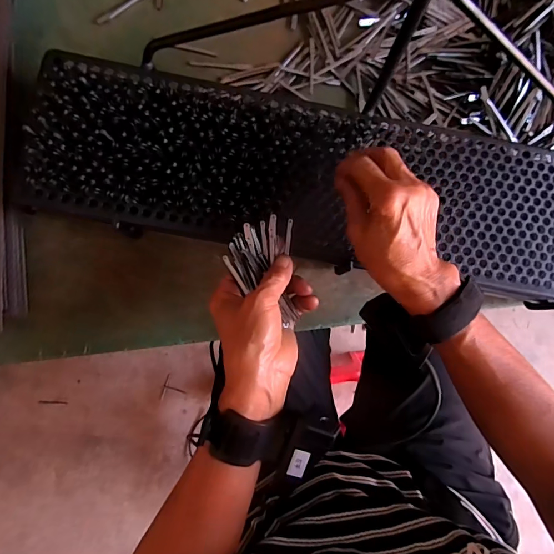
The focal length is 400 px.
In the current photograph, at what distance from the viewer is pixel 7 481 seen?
0.965 meters

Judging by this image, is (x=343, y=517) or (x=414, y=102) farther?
(x=414, y=102)

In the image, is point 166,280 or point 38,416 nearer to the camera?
point 166,280

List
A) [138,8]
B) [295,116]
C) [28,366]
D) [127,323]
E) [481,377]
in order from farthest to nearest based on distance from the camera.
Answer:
1. [28,366]
2. [138,8]
3. [127,323]
4. [295,116]
5. [481,377]

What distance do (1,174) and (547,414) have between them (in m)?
0.528

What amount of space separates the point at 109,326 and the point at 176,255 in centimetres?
9.9

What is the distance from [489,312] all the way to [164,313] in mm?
920

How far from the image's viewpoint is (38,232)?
0.431 metres

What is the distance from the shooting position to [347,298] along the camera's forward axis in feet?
1.412

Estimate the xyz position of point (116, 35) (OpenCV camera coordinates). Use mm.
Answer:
(-175, -265, 455)

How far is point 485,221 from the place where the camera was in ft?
1.206

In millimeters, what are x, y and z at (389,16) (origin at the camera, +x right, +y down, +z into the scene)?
(130, -296, 451)

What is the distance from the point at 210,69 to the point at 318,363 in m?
0.368

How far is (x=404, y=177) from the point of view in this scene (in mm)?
290

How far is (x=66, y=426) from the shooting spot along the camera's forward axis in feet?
3.198

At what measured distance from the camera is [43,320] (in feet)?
1.358

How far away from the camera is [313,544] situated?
0.311 metres

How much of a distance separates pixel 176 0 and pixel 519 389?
1.728ft

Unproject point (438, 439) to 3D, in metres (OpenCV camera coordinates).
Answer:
(0.186, 0.187, 0.440)

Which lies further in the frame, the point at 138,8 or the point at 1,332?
the point at 138,8

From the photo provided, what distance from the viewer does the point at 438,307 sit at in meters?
0.298

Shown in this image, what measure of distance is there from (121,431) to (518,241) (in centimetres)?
95.2

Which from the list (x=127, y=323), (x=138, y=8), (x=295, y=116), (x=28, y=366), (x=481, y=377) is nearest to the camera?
(x=481, y=377)
